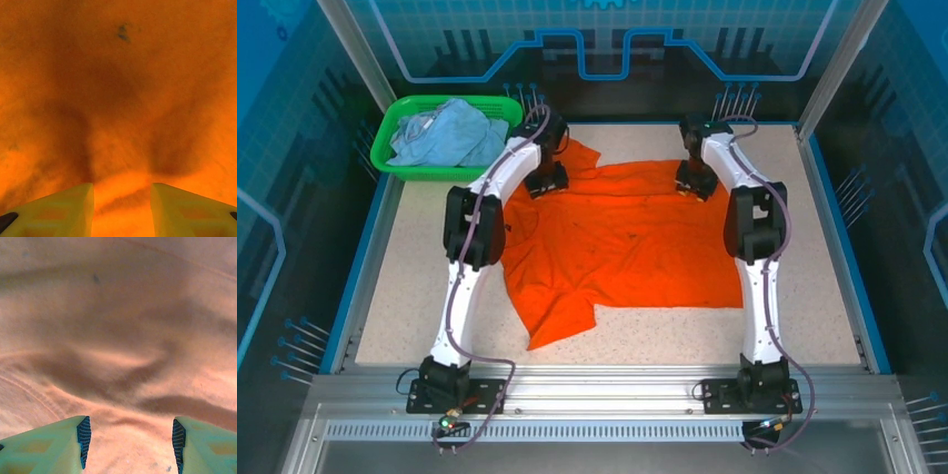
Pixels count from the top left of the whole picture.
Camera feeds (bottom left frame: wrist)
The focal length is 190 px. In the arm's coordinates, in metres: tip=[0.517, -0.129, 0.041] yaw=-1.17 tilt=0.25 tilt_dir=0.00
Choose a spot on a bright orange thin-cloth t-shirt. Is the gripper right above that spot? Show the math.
Bright orange thin-cloth t-shirt: pixel (132, 335)
Where the gripper would land: (126, 401)
Gap right in the picture ≈ 0.003 m
Gap up in the picture ≈ 0.041 m
Picture right, in the arm's axes = (cos(yaw), sin(yaw)) = (cos(-1.17), sin(-1.17)) = (0.390, -0.921)
Picture up, in the arm's axes = (-sin(yaw), cos(yaw)) = (0.921, 0.390)
Move = gap right * picture right + gap up * picture up = 0.003 * (0.390, -0.921) + 0.041 * (0.921, 0.390) = (0.039, 0.013) m
Goal = tip + move = (0.517, -0.129) + (0.039, 0.013) = (0.556, -0.116) m
Distance to move = sqrt(0.039^2 + 0.013^2) = 0.041 m
Lined up (within 0.02 m)? 0.041 >= 0.02, so no
